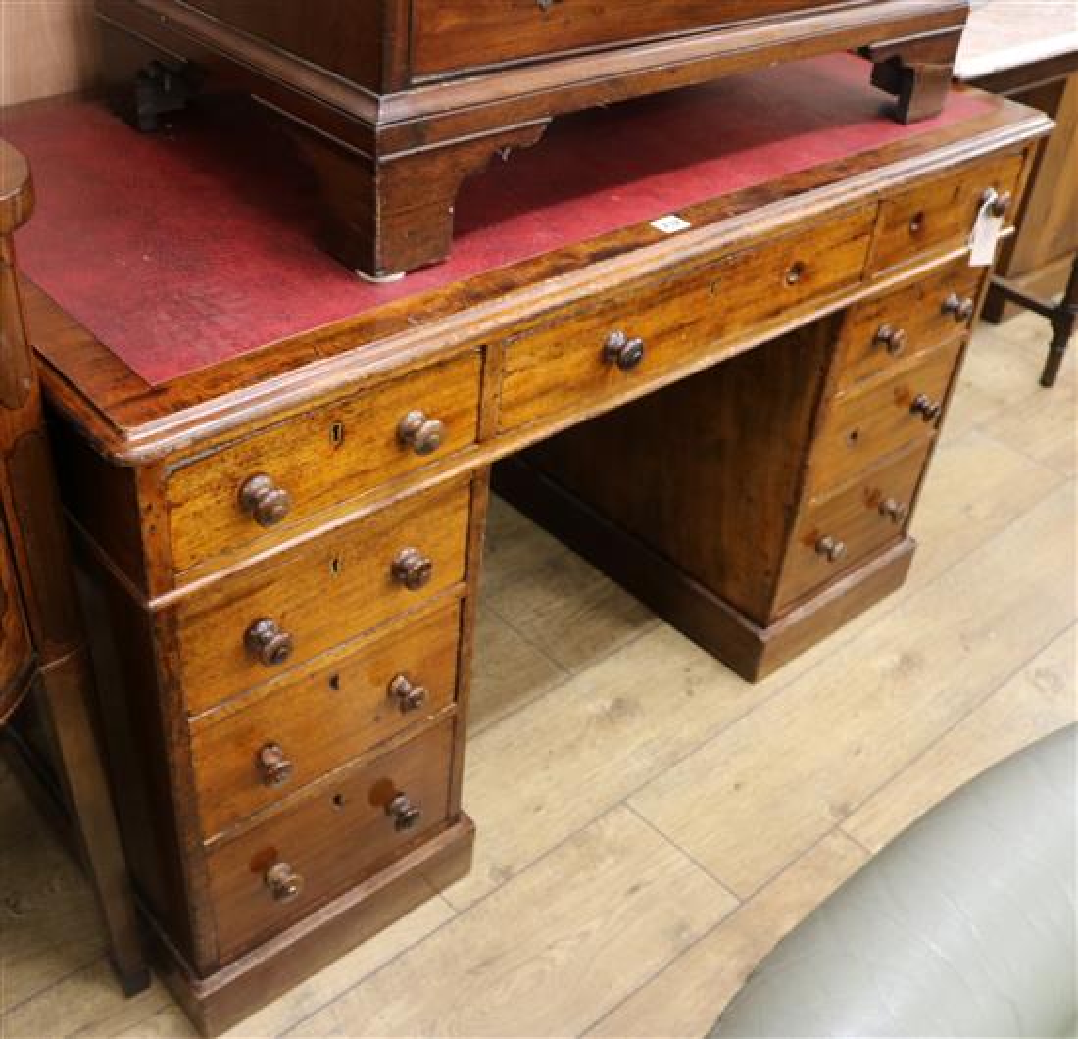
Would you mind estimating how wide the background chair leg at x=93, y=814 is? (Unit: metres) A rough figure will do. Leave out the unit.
0.04
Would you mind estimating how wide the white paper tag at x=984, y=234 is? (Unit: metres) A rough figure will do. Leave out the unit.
0.03
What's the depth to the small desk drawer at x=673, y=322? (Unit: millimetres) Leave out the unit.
2090
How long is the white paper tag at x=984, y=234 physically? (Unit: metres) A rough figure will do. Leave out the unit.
0.09
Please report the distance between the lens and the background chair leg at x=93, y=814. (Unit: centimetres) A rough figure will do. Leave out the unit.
207
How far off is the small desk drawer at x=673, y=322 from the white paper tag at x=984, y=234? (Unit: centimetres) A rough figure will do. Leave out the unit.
55
